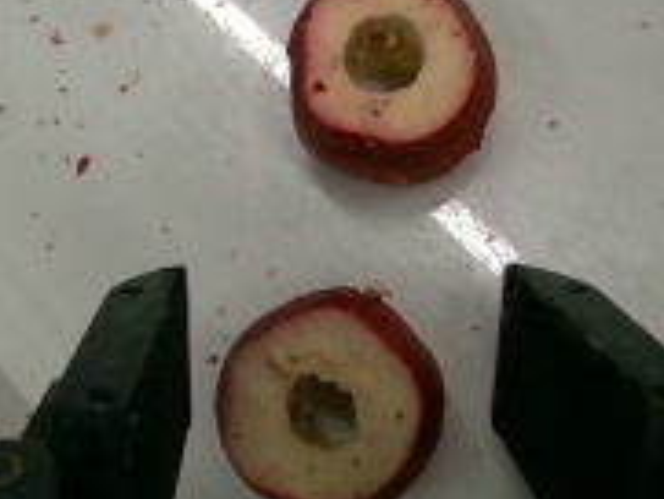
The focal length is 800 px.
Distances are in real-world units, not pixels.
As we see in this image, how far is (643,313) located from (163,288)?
70 mm

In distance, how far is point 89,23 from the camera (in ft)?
0.454

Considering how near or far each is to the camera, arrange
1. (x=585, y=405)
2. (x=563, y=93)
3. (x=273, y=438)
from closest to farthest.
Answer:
1. (x=585, y=405)
2. (x=273, y=438)
3. (x=563, y=93)

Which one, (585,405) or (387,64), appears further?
(387,64)

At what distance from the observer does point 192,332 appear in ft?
0.412

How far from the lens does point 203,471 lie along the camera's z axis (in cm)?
12.2

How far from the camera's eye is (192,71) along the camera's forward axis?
13.4 cm

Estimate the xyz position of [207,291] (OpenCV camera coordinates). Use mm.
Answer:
(-20, 7, 127)

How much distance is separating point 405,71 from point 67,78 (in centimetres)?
6.0

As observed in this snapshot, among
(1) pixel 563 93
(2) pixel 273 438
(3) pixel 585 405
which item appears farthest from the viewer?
(1) pixel 563 93

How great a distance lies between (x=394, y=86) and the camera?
0.116 metres

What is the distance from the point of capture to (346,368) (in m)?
0.102

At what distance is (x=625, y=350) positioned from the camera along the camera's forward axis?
0.249ft

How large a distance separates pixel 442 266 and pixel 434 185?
0.013 meters

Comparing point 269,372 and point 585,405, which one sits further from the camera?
point 269,372

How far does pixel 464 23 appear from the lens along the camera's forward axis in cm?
10.9

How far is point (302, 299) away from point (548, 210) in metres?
0.042

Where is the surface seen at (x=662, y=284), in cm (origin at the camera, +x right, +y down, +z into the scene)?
(4.7, 0.5, 11.8)

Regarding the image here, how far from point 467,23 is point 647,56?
0.109ft

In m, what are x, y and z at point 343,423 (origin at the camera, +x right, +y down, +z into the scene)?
(0.001, 0.023, 0.105)

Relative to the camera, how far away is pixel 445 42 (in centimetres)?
10.8

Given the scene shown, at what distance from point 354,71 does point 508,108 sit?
0.088 feet

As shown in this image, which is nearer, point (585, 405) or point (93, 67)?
point (585, 405)
